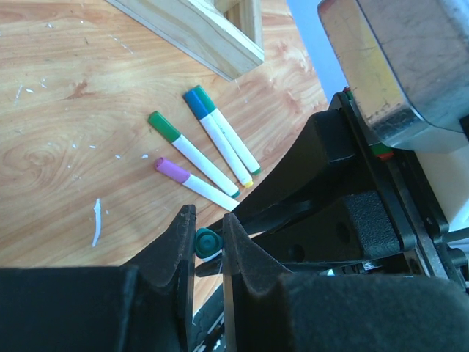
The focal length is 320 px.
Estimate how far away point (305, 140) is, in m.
0.122
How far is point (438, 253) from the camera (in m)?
0.101
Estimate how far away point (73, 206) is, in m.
0.214
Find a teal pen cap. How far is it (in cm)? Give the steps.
Pixel: (209, 243)
Endpoints: (209, 229), (209, 257)
Size in pixels = 257 - 229 = 28 px
True size ~ 1.1 cm
Depth = focal length * true size / size in pixels = 320 * 1.1 / 28 = 12.6 cm
